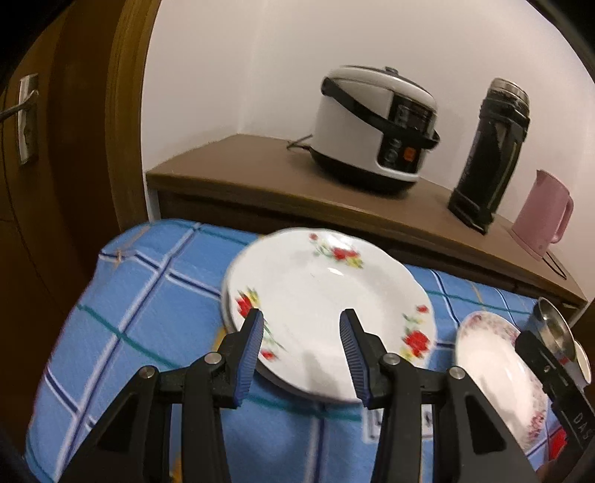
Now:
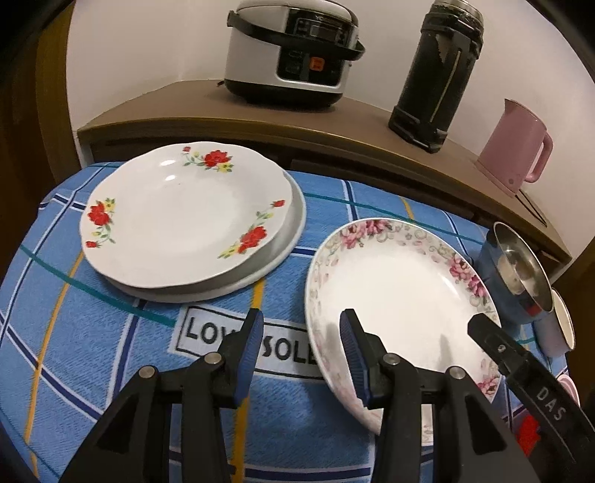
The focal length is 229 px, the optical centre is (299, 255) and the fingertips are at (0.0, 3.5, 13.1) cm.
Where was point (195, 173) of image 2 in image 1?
[326, 265]
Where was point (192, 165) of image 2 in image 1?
[321, 255]
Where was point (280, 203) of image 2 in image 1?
[423, 309]
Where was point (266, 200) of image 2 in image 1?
[407, 303]
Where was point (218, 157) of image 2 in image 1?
[346, 250]
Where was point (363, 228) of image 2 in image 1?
[468, 322]
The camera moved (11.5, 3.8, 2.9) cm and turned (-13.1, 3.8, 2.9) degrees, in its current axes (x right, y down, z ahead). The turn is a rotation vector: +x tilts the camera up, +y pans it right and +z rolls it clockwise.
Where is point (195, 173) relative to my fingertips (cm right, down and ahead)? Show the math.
Same point in image 1: (326, 265)
Lens distortion: too large to triangulate
Estimated depth ≈ 20.0 cm
Right of the camera ≈ -10.4 cm
Down from the camera ≈ -8.2 cm
From the fingertips = (right, down, depth) - fingertips = (-10.4, -8.2, 20.0) - (0.0, 3.5, 13.1) = (-10.4, -11.7, 6.9) cm
Between the fingers? no
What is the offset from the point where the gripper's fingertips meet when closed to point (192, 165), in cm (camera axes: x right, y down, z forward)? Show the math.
Same point in image 1: (321, 255)
Lens distortion: too large to triangulate
Estimated depth ≈ 20.0 cm
Right of the camera ≈ -10.8 cm
Down from the camera ≈ -9.2 cm
From the fingertips = (right, down, depth) - fingertips = (-10.8, -9.2, 20.0) - (0.0, 3.5, 13.1) = (-10.8, -12.7, 6.9) cm
Between the fingers? no
